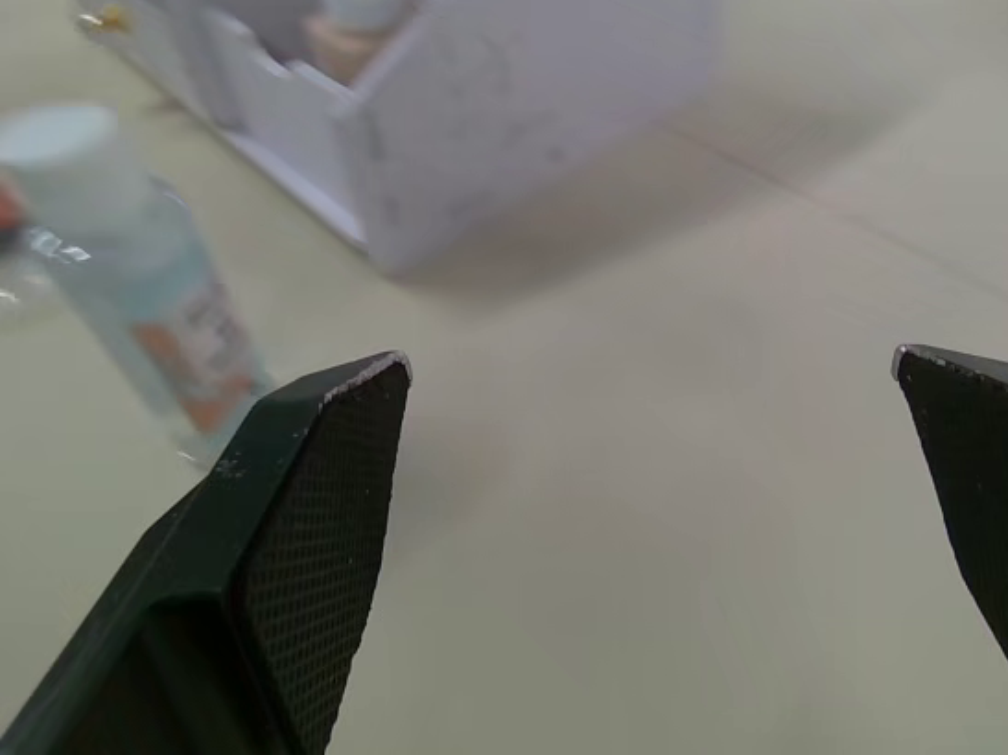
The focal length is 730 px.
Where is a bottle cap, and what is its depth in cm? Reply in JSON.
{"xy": [76, 170], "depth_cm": 14.1}
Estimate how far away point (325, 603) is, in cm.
6.9
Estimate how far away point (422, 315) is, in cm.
25.4
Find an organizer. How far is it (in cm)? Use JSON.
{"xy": [465, 142], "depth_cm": 24.6}
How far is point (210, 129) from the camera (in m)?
0.332
